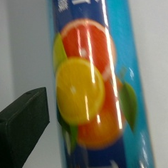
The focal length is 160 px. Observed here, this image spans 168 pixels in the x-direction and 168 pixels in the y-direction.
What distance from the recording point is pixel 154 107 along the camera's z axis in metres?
0.281

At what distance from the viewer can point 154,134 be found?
10.81 inches

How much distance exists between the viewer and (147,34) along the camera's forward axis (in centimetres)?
29.7

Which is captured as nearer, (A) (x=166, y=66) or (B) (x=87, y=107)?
(B) (x=87, y=107)

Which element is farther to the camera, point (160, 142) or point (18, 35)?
point (160, 142)

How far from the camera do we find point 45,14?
238mm

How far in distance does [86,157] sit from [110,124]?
0.088ft

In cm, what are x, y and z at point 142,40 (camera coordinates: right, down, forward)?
(11.6, -8.6, 29.2)

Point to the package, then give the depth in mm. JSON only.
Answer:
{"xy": [95, 87], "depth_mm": 104}

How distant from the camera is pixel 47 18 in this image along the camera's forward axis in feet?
0.781

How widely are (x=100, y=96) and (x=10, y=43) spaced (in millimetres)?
169

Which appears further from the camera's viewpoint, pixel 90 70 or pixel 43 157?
pixel 43 157

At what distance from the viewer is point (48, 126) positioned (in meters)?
0.220

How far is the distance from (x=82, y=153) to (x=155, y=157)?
0.763 ft

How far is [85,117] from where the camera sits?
0.104m

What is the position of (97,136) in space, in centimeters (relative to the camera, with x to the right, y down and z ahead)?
(0.9, 3.5, 10.2)

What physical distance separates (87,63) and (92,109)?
31 mm

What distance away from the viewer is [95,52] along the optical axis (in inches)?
4.18
